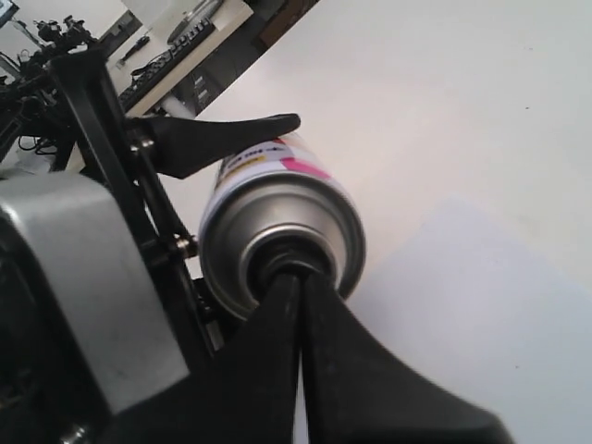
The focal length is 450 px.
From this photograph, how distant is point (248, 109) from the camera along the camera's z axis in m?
0.722

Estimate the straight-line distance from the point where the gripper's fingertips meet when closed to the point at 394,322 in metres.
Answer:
0.203

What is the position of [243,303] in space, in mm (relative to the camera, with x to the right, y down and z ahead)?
(-17, 33, 153)

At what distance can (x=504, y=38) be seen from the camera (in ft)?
1.382

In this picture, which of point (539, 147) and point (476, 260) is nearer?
point (476, 260)

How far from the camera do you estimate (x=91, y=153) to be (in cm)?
17.0

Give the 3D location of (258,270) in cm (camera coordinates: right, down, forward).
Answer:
(-1.1, 2.0, 14.0)

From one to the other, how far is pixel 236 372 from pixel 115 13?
4.050m

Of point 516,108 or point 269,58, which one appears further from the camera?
point 269,58

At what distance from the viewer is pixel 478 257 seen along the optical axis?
0.297 metres

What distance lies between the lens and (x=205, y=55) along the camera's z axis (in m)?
1.360

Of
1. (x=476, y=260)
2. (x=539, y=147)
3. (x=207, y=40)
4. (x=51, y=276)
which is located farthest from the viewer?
(x=207, y=40)

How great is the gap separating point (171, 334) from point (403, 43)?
49.6cm

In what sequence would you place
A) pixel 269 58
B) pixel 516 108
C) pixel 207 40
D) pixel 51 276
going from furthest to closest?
1. pixel 207 40
2. pixel 269 58
3. pixel 516 108
4. pixel 51 276

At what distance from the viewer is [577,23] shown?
0.372 meters

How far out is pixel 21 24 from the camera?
3395mm

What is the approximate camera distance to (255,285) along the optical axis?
14.2 cm

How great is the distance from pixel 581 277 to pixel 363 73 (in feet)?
1.210

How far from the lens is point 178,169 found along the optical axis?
0.609 ft

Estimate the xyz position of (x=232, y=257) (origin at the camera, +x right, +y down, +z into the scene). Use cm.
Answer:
(-2.0, 1.7, 14.9)

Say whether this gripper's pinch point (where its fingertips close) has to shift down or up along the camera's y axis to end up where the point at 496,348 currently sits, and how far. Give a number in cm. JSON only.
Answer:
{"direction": "down", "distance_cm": 4.6}

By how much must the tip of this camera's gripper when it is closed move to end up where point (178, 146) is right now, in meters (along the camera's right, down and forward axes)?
(-0.049, -0.057, 0.064)

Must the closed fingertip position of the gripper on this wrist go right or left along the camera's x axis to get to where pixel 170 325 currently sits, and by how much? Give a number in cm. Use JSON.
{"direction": "left", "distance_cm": 3.5}

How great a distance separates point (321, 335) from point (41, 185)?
71mm

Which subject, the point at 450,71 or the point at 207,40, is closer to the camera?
the point at 450,71

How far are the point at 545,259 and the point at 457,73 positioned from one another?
228mm

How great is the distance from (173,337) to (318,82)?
0.539 metres
